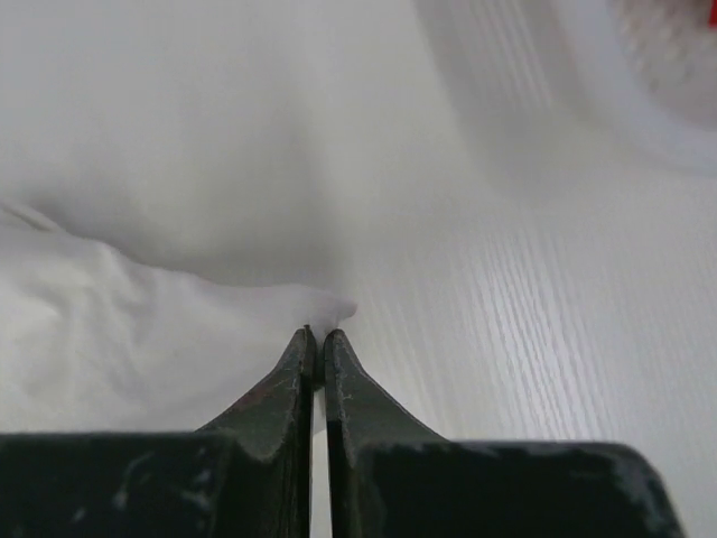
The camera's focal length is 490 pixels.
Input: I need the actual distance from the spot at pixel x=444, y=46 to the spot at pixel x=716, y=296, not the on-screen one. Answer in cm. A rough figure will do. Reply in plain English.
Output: The actual distance between the spot at pixel x=444, y=46 and the spot at pixel x=716, y=296 is close to 17cm.
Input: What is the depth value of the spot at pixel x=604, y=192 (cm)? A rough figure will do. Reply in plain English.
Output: The spot at pixel x=604, y=192 is at a depth of 23cm.
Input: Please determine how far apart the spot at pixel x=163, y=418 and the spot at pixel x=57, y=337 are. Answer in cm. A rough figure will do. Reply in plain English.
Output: Taking depth into account, the spot at pixel x=163, y=418 and the spot at pixel x=57, y=337 are 7cm apart.
